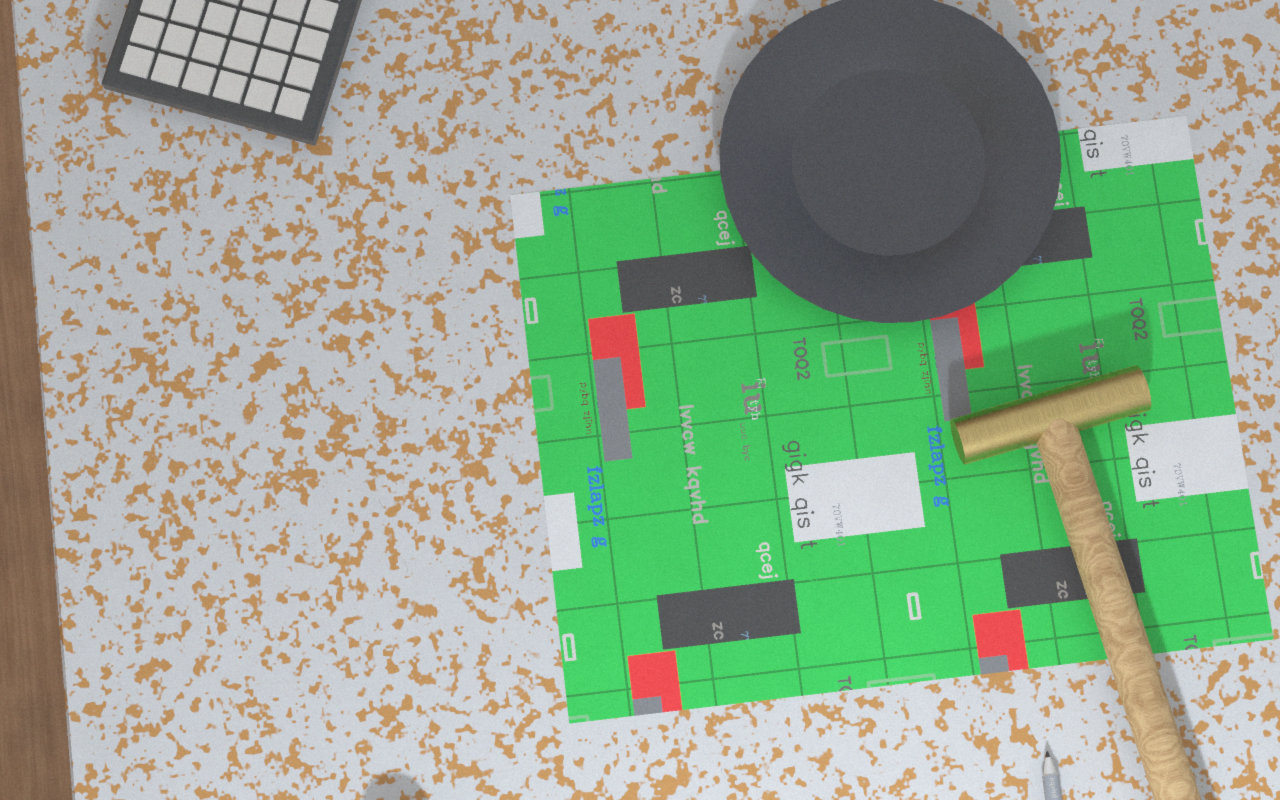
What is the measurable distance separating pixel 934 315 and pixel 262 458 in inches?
15.46

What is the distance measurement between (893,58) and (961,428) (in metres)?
0.227

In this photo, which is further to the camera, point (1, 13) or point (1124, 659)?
point (1, 13)

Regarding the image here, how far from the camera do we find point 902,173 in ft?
4.692

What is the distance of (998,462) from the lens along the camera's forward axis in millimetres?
1402

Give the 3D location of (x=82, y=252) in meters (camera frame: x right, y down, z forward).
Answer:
(-0.325, -0.086, 1.431)

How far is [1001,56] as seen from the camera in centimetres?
143.3

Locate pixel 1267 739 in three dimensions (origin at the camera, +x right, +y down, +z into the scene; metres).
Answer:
(0.350, 0.189, 1.371)

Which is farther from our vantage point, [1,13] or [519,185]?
[1,13]

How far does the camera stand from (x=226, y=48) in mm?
1439

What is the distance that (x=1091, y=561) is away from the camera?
1.366 metres

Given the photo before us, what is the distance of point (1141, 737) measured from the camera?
1351 millimetres

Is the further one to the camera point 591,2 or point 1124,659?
point 591,2

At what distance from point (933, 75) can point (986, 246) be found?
108 millimetres

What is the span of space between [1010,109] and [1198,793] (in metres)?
0.403

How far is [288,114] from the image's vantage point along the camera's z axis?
56.22 inches

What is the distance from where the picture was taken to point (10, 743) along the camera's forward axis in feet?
7.275

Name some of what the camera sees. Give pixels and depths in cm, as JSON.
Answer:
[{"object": "hammer", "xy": [1094, 545], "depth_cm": 136.6}]
